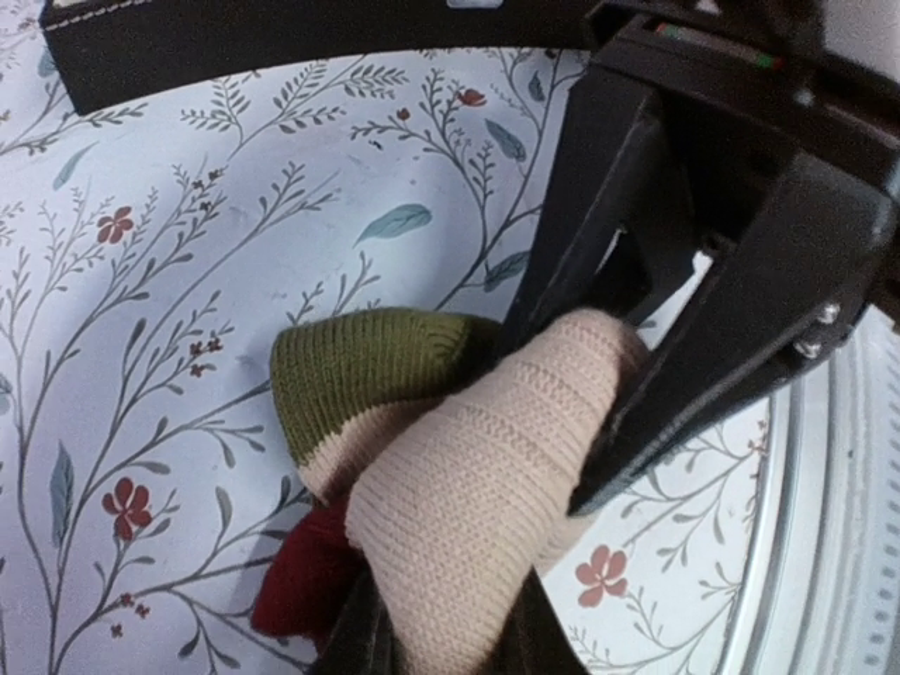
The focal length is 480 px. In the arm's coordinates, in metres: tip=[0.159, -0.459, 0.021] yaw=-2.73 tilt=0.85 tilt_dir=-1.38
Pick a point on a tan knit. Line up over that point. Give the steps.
Tan knit: at (457, 506)
Where the gripper would land: (447, 573)
Offset right in the image: about -0.005 m (measured in the arm's xy plane; from this camera angle, the point appears right of the landing spot)
Offset up in the image: about 0.014 m
Image right, in the arm's axes = (cos(yaw), sin(yaw)) = (cos(-2.73), sin(-2.73)) = (-0.916, -0.400)
Image up, in the arm's axes = (-sin(yaw), cos(yaw)) = (0.400, -0.916)
Move = offset right * image right + offset up * image up = -0.005 * (-0.916, -0.400) + 0.014 * (0.400, -0.916) = (0.010, -0.011) m
Goal = tip + move = (0.159, -0.459) + (0.010, -0.011) = (0.169, -0.470) m
Length of the move = sqrt(0.010^2 + (-0.011)^2) = 0.015 m
Already lined up (within 0.02 m)? 0.015 < 0.02, so yes
